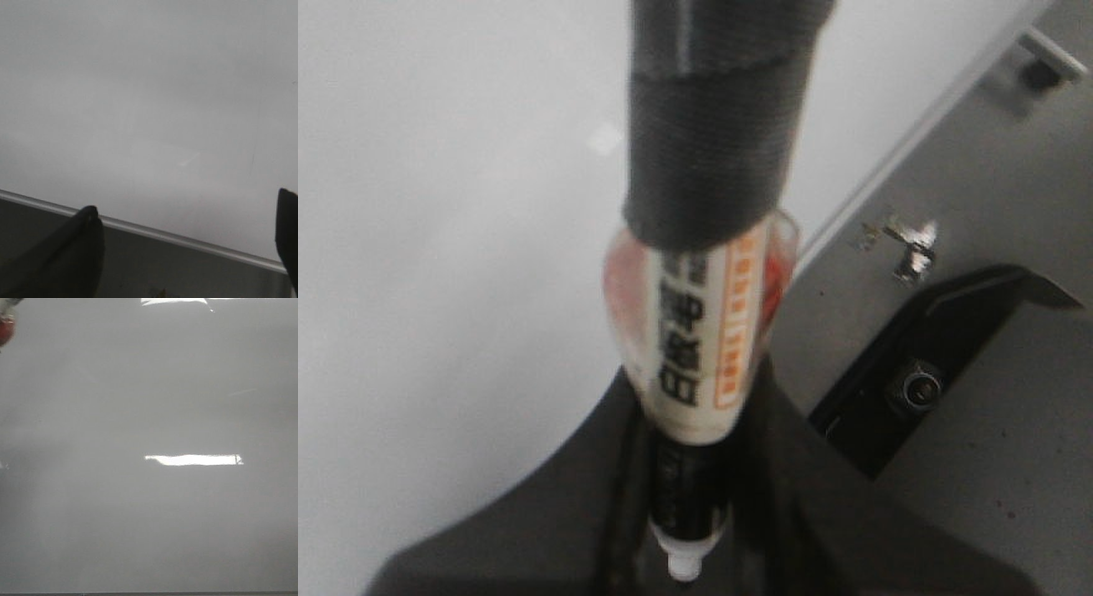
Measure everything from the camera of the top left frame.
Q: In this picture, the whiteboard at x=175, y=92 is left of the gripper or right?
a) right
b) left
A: b)
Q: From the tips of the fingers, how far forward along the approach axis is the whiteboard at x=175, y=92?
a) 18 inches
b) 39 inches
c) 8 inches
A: c)
